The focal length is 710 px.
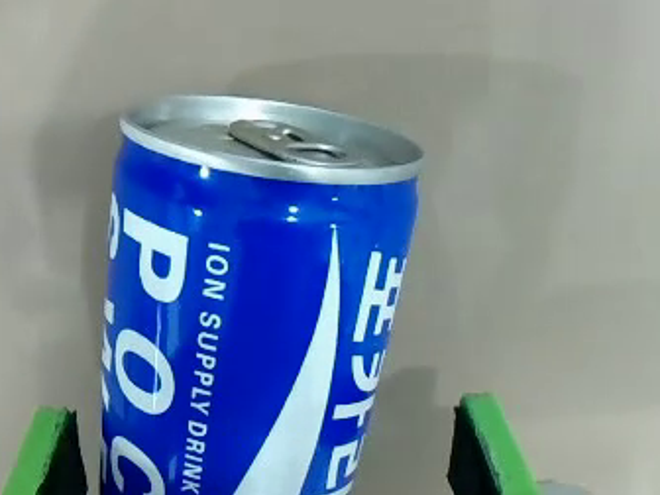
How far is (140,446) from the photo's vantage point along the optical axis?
11.5cm

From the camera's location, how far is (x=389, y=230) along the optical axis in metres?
0.11

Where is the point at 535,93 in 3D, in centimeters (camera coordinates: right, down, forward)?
(4.3, -3.2, 14.3)

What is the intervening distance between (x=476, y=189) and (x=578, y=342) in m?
0.05

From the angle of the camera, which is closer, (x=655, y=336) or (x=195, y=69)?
(x=195, y=69)

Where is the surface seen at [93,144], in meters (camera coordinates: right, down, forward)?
(-0.049, -0.022, 0.142)

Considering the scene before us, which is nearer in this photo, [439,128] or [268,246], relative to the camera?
[268,246]

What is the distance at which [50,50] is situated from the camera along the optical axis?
13.5cm

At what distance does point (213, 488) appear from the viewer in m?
0.11

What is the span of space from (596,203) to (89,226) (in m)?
0.11

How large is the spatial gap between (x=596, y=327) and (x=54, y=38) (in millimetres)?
139

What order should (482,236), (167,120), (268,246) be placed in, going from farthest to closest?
(482,236), (167,120), (268,246)

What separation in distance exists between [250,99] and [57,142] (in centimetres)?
4.2

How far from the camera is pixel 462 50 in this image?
0.14m

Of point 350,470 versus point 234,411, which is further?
point 350,470

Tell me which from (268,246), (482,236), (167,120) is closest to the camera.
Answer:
(268,246)

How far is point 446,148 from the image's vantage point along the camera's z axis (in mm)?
147

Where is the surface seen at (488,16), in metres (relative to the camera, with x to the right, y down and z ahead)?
(0.033, -0.046, 0.137)

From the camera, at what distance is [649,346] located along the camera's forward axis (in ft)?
0.55

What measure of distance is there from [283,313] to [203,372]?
0.02m

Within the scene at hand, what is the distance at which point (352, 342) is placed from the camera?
0.11 m

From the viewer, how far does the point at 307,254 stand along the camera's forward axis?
0.10 meters

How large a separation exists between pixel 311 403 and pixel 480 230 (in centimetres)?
6.3
